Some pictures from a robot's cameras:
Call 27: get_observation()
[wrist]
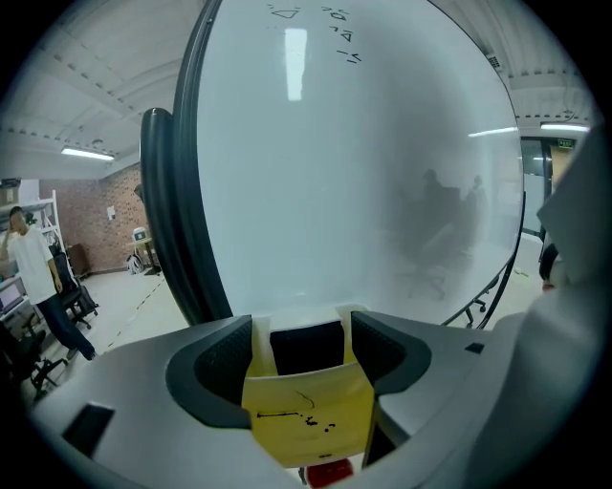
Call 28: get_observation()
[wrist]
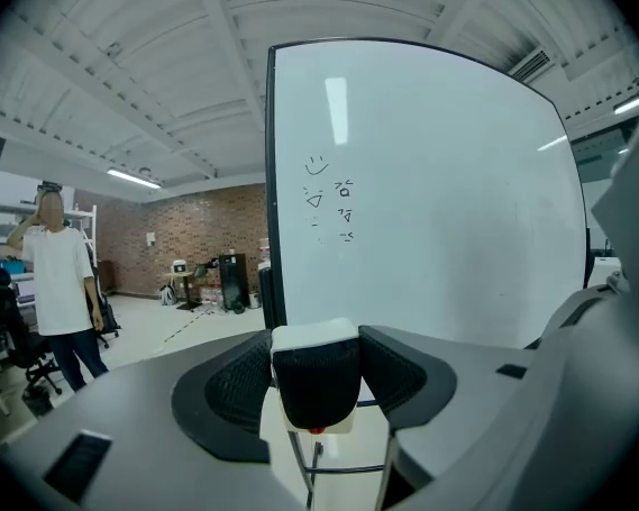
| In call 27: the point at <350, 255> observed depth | 114 millimeters. |
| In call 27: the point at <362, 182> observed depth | 98 millimeters. |
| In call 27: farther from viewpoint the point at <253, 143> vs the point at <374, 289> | The point at <374, 289>. |
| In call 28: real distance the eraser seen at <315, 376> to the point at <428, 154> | 373 millimeters. |
